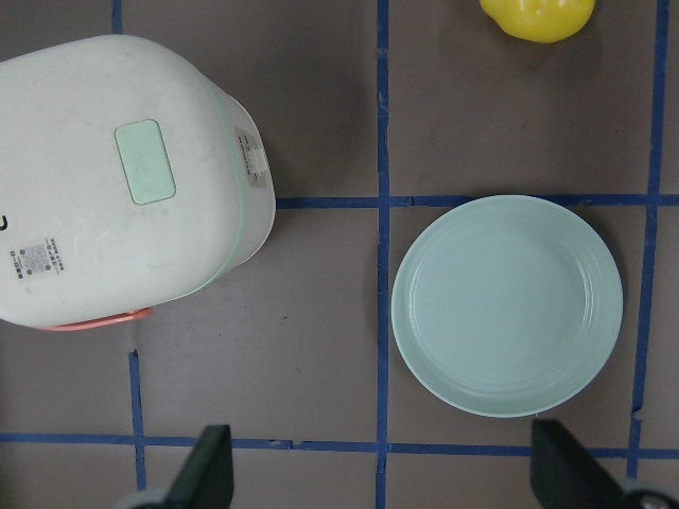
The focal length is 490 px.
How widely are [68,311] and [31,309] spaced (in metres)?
0.021

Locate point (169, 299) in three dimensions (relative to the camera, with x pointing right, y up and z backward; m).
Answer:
(-0.113, -0.031, -0.312)

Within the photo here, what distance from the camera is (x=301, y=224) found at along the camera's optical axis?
1.527 ft

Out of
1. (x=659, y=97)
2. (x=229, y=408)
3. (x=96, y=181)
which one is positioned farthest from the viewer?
(x=229, y=408)

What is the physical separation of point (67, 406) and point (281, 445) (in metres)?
0.226

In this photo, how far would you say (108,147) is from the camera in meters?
0.276

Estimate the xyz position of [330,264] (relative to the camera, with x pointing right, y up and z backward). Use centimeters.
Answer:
(-1.5, -1.3, -46.9)

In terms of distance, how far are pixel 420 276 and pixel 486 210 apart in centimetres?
8.3

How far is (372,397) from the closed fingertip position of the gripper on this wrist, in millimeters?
333

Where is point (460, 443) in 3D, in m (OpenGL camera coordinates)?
(0.113, -0.189, -0.481)

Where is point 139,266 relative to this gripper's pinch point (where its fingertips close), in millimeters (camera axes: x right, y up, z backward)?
(-132, 51, -128)

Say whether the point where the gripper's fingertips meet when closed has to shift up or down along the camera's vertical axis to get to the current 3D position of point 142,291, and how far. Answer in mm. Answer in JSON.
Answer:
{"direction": "up", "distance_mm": 36}

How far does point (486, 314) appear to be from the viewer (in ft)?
1.503

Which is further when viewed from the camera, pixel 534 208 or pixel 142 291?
pixel 534 208

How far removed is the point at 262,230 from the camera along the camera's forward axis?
383 millimetres

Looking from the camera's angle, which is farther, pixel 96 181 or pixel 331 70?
pixel 331 70

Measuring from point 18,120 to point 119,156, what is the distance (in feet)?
0.203

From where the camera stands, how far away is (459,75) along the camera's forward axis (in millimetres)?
438

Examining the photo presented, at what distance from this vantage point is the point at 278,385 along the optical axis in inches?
19.17

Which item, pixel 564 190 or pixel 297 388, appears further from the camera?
pixel 297 388

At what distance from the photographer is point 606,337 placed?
1.455 ft

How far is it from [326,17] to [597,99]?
0.252m

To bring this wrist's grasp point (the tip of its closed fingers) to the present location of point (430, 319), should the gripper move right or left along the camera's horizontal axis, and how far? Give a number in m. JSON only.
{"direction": "right", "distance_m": 0.068}

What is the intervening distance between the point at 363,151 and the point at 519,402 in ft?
0.908

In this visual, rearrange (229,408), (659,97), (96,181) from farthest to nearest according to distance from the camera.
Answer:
(229,408)
(659,97)
(96,181)

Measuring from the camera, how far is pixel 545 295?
45.2 centimetres

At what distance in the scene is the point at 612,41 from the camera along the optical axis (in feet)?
1.397
